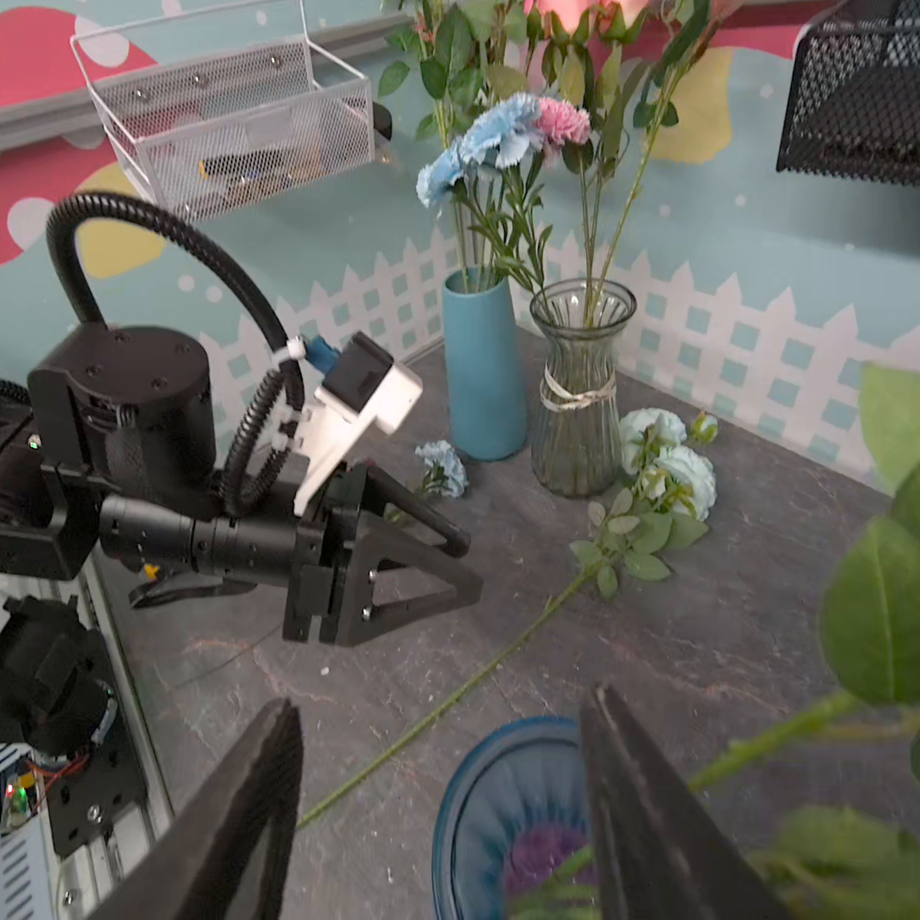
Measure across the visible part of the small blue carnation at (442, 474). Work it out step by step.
True size ≈ 6.9 cm
Edge pixels: (439, 440), (445, 496)
Size in pixels = √((445 − 439)² + (496 − 440)²) = 56 px
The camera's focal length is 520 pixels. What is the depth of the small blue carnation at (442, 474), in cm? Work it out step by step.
Depth = focal length × true size ÷ size in pixels = 520 × 6.9 ÷ 56 = 64.1 cm
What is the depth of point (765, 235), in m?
0.577
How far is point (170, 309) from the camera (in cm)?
67.0
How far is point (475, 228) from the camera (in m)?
0.488
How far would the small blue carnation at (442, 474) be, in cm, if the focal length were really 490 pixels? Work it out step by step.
Depth = focal length × true size ÷ size in pixels = 490 × 6.9 ÷ 56 = 60.4 cm
